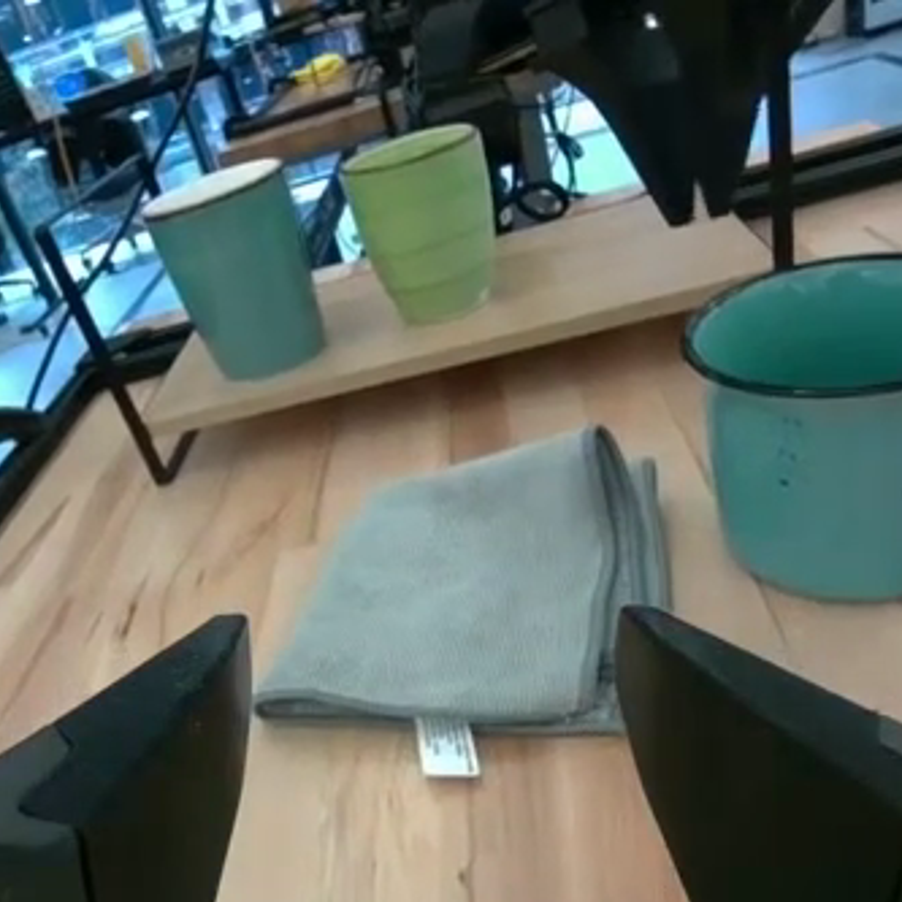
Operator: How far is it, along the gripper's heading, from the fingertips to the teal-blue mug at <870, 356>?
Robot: Approximately 25.1 cm
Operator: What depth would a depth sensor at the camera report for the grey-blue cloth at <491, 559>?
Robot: Approximately 38.9 cm
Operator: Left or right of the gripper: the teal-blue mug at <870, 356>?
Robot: Right
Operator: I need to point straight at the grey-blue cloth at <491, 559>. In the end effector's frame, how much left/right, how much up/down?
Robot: 5.2 cm right and 10.3 cm down
